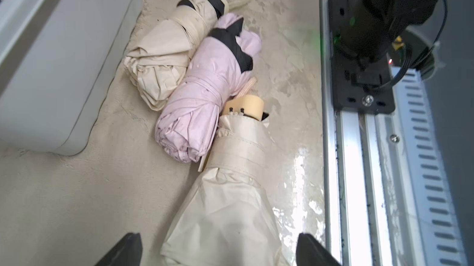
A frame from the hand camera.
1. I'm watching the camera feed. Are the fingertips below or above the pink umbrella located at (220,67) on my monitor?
The fingertips appear below the pink umbrella located at (220,67) in the image.
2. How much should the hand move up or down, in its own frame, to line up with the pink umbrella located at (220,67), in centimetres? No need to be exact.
Move 4 cm up.
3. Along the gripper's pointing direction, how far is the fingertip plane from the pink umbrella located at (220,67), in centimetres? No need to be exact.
About 16 cm, forward only.
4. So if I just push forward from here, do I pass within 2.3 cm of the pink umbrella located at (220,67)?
No.
